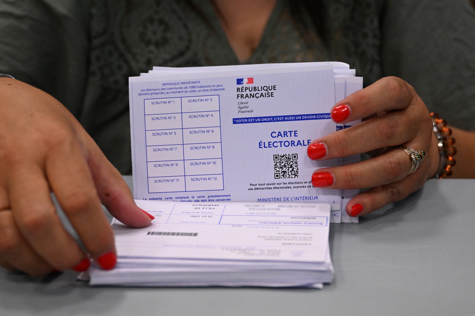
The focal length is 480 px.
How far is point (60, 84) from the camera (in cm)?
53.0
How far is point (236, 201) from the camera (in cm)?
33.8
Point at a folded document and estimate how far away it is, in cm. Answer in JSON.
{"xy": [224, 245], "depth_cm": 28.1}
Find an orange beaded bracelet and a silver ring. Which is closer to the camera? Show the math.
Orange beaded bracelet: pixel (444, 146), depth ≈ 42.1 cm
Silver ring: pixel (413, 157), depth ≈ 33.7 cm
Depths: 33.7 < 42.1
Closer: silver ring
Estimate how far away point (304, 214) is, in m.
0.317
